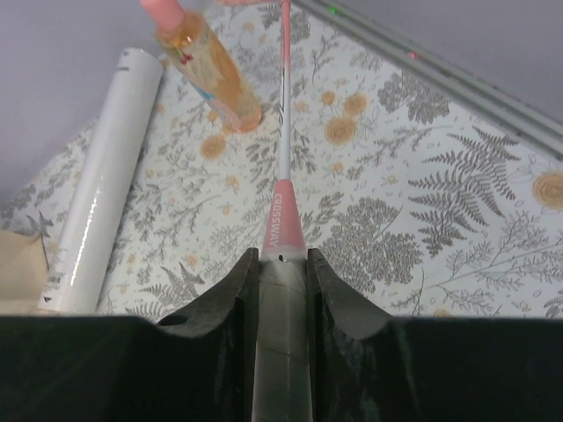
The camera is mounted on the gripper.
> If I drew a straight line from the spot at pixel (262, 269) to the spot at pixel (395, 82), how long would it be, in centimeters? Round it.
roughly 38 cm
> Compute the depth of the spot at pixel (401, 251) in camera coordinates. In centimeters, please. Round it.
roughly 37 cm
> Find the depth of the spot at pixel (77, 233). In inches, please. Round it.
roughly 17 in
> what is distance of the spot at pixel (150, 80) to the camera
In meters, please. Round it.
roughly 0.53 m
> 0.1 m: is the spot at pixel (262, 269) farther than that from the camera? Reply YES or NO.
YES
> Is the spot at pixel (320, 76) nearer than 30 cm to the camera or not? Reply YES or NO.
NO
